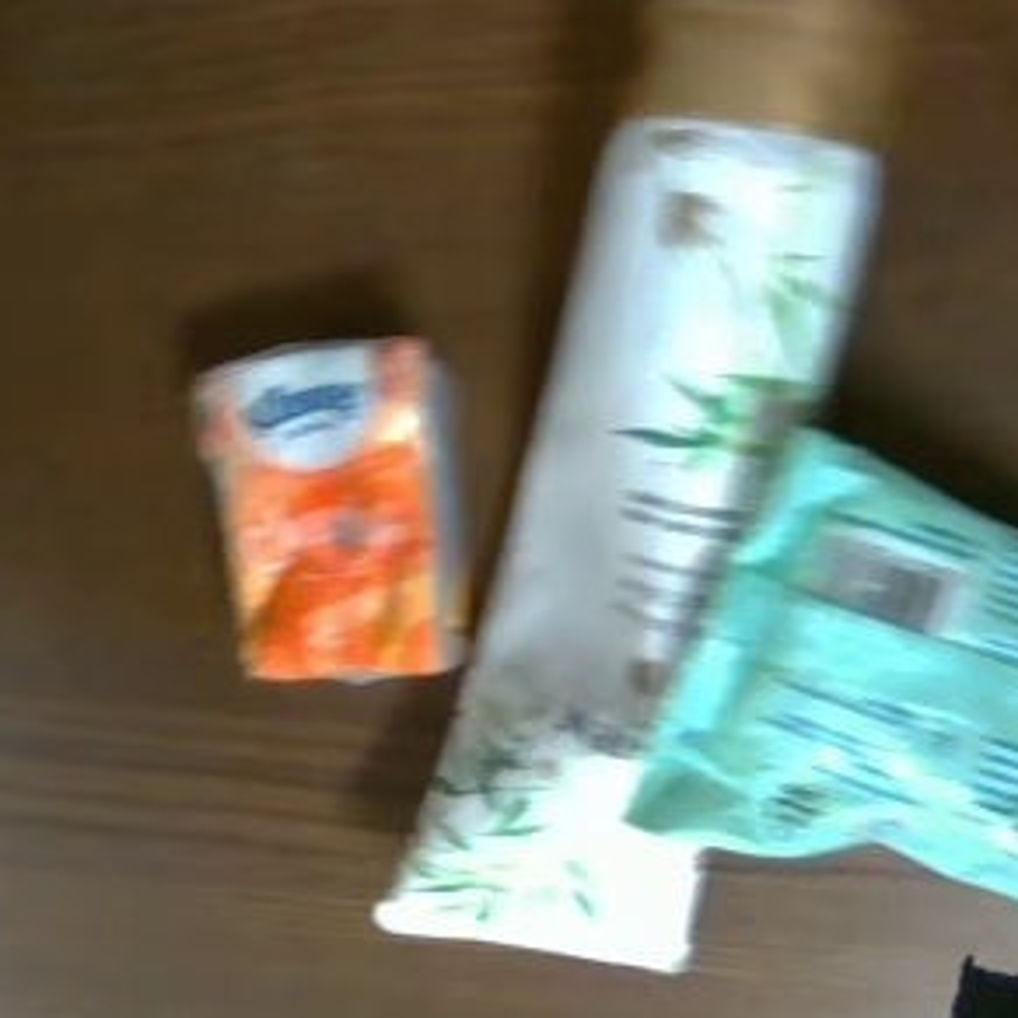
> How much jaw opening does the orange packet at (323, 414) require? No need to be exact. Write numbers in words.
fifty-four millimetres
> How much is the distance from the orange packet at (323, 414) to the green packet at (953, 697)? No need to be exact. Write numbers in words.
one hundred thirty-eight millimetres
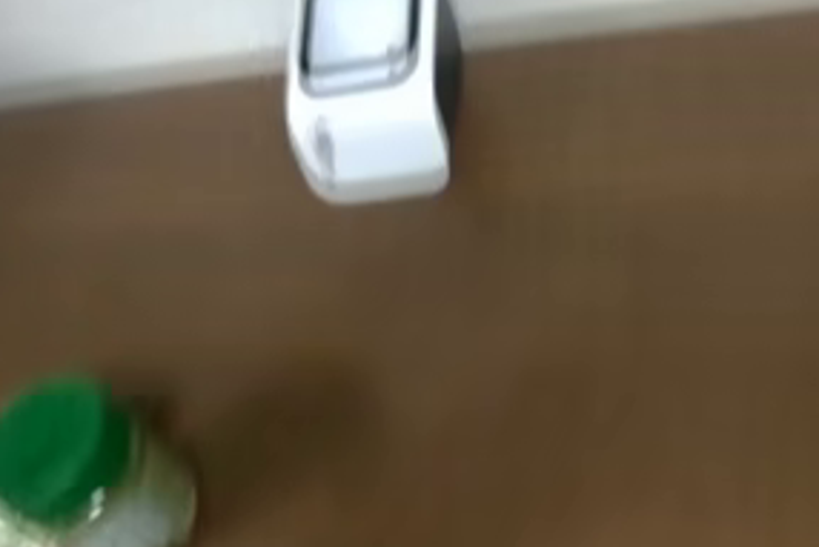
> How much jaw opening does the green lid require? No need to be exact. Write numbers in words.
fifty-nine millimetres
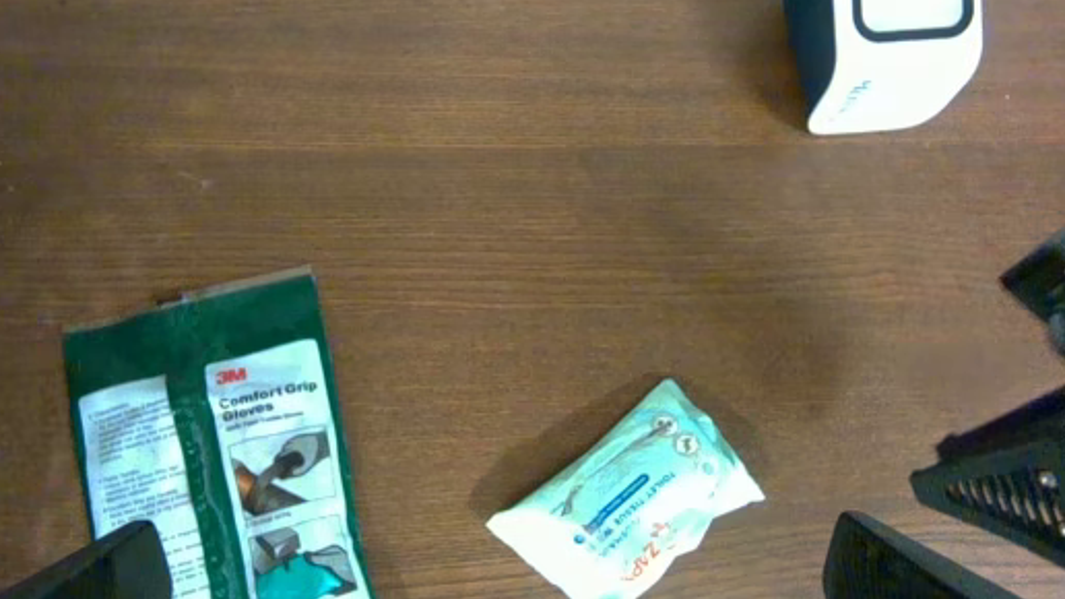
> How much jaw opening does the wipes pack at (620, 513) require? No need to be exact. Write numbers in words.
sixty-six millimetres
